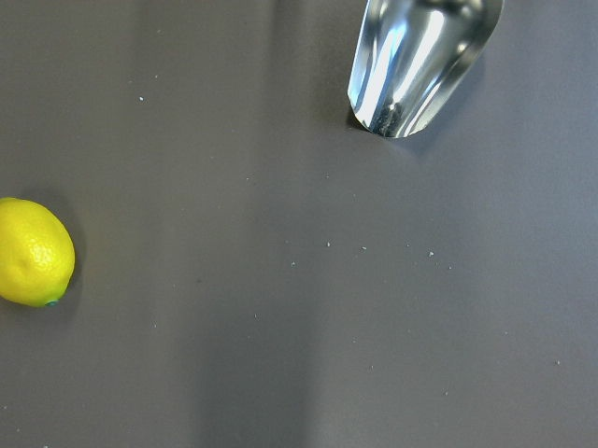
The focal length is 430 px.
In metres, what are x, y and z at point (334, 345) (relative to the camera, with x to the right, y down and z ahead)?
(0.027, 0.097, 0.340)

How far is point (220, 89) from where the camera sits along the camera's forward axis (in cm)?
37.4

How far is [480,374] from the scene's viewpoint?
32.8 centimetres

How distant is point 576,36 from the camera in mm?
350

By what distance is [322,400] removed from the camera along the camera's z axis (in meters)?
0.336

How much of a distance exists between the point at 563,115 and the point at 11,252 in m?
0.434

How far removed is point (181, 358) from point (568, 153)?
0.349 meters

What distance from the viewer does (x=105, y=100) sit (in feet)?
1.254

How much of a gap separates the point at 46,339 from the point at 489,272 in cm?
36.5

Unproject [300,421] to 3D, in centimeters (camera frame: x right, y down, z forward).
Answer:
(0.0, 15.5, 33.6)

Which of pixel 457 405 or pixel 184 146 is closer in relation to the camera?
pixel 457 405

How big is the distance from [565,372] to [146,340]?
0.327m

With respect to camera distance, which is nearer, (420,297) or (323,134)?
(420,297)

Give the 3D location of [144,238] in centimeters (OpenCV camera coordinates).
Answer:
(-13.1, 1.3, 36.4)

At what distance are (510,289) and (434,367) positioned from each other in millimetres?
83

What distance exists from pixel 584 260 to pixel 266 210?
25.0 cm

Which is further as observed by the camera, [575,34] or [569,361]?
[575,34]

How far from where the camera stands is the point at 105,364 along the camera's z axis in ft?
1.163

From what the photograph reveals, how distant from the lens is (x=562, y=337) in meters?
0.325

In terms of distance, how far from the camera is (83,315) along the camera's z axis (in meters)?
0.361

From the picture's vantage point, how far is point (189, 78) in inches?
14.85
